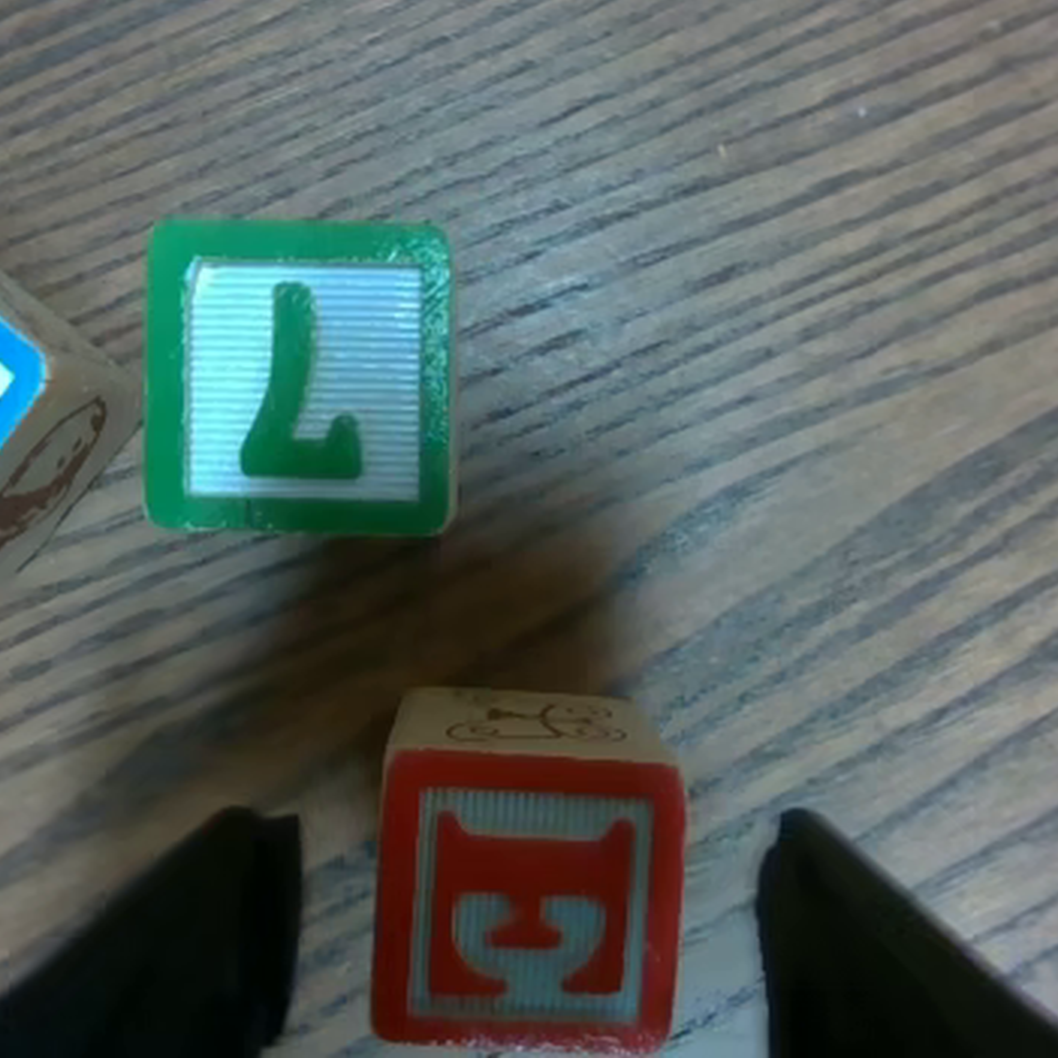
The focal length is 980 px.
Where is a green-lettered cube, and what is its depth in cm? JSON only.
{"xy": [299, 305], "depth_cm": 9.3}
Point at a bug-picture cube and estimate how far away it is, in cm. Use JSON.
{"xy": [535, 788], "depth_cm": 9.4}
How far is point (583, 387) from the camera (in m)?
0.125
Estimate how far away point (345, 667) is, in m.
0.125
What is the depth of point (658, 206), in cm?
12.4
